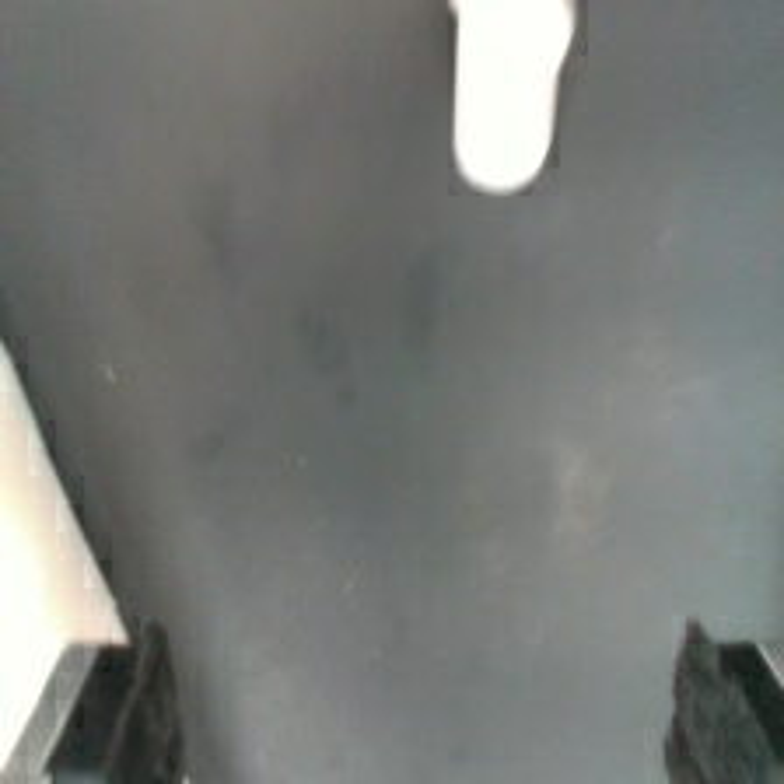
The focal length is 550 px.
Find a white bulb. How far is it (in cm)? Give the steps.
Pixel: (509, 54)
Opposite edges: (456, 98), (554, 98)
Size in pixels = 554 - 456 = 98 px
Actual size ~ 2.0 cm
Depth = focal length * actual size / size in pixels = 550 * 2.0 / 98 = 11.2 cm
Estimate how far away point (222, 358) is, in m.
0.151
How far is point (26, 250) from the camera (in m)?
0.143
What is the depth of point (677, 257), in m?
0.145
